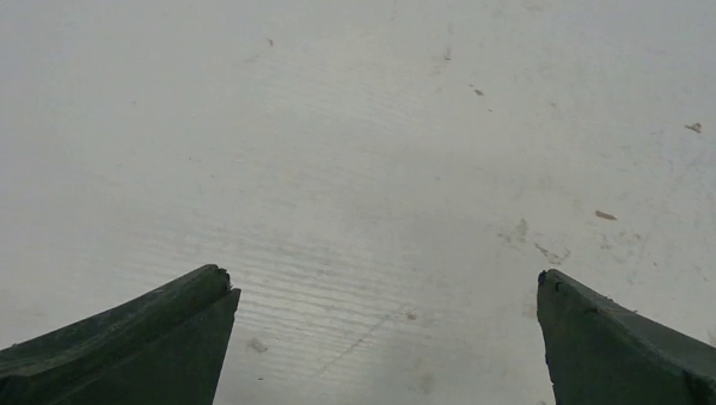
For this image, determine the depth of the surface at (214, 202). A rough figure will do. It's 10 inches away.
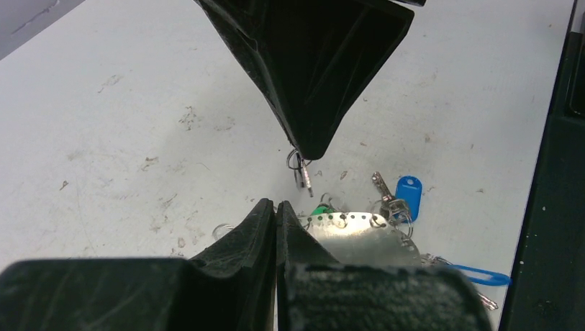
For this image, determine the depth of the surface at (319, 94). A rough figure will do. It's 5 inches away.
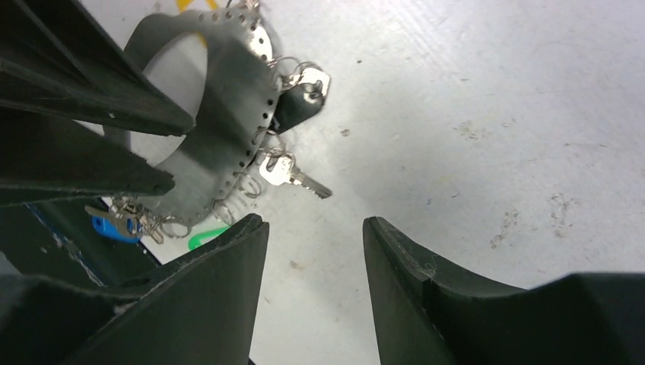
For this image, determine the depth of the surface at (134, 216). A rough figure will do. It's 11 inches away.
